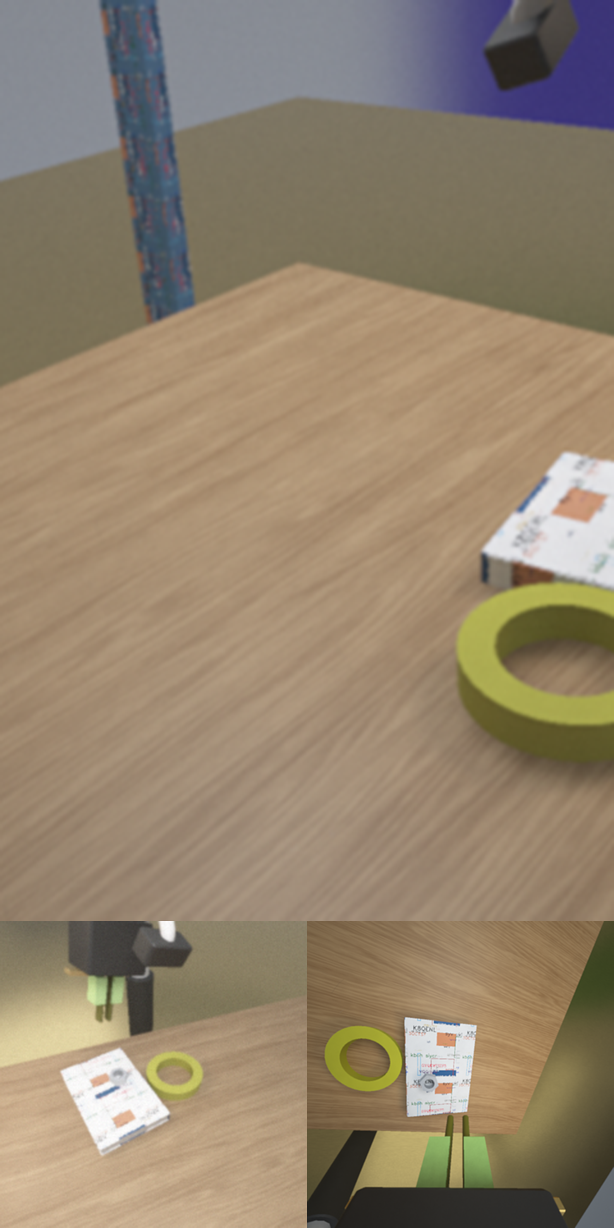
The depth of the nut seen at (428, 1087) is 10.9in.
In the real scene, the nut seen at (428, 1087) and pixel (412, 1104) are separated by 2.2in, point to point.
The depth at the book seen at (441, 1060) is 11.0in.
The picture puts pixel (489, 1079) at a depth of 13.8in.
